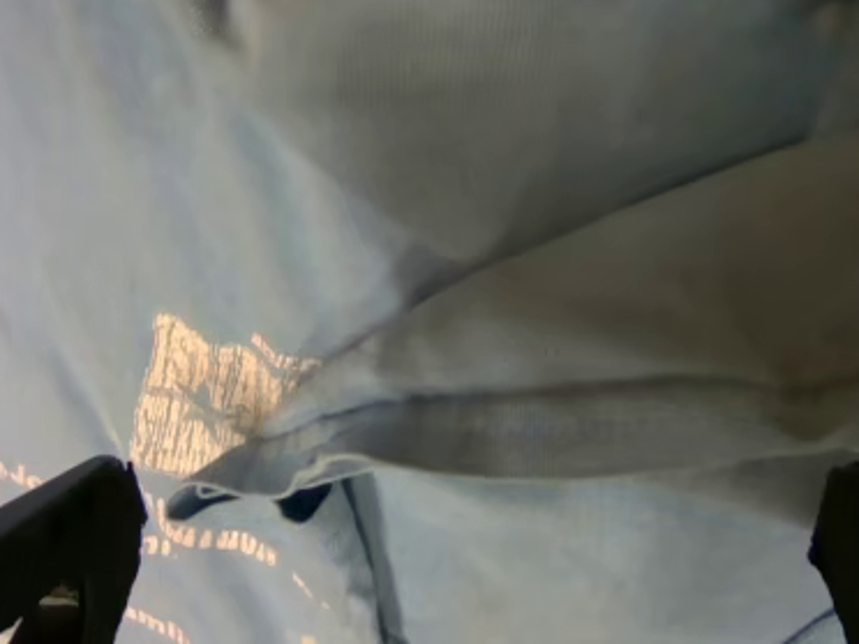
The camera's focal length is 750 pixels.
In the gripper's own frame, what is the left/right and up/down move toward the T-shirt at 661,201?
right by 0.029 m, up by 0.025 m
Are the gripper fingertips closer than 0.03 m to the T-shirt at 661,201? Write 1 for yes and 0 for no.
0
